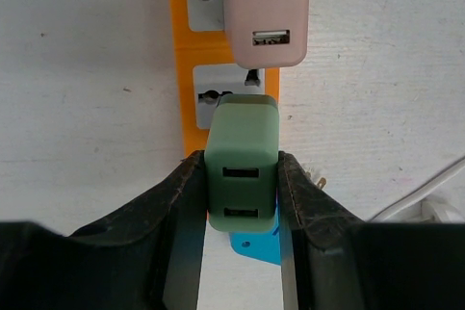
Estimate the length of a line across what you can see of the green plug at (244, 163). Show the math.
Real size: about 2.5 cm
Opposite edges: (205, 163), (276, 163)
Size in the image = 276 - 205 = 71 px
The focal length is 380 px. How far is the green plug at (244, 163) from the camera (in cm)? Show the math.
Depth = focal length * real size / size in the image = 380 * 2.5 / 71 = 13.4 cm
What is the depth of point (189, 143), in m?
0.19
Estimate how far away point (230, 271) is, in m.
0.11
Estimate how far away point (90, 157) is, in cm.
22.1
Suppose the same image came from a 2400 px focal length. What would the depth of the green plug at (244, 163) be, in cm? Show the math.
Depth = focal length * real size / size in the image = 2400 * 2.5 / 71 = 84.5 cm
